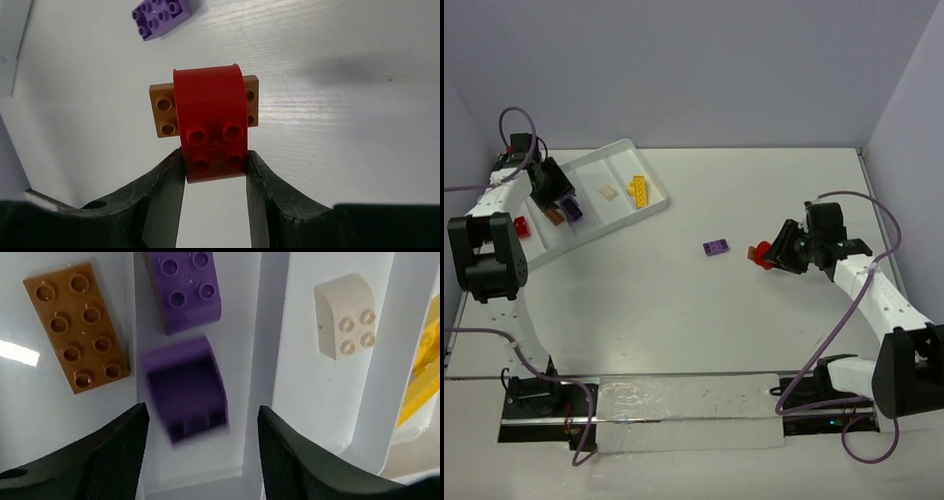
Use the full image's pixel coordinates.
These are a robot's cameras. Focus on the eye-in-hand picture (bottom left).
**Question:** Find the real distance, not the image one, between the beige lego at [343, 316] and the orange lego at [78, 325]. Give it in centimeters. Answer in JSON.
**Answer:** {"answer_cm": 15.6}

**Question:** Looking at the picture, what's the actual width of the beige lego at [343, 316]? Give it in centimeters. Answer in JSON.
**Answer:** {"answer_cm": 3.7}

**Question:** What would the orange lego at [78, 325] measure tip to tip? Give it in centimeters. Answer in JSON.
**Answer:** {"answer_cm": 6.2}

**Question:** Do you know how wide the orange lego at [78, 325] is? Give it in centimeters. Answer in JSON.
**Answer:** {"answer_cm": 3.1}

**Question:** Which is closest to the camera between the beige lego at [343, 316] and the orange lego at [78, 325]? Answer in JSON.
**Answer:** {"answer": "orange lego"}

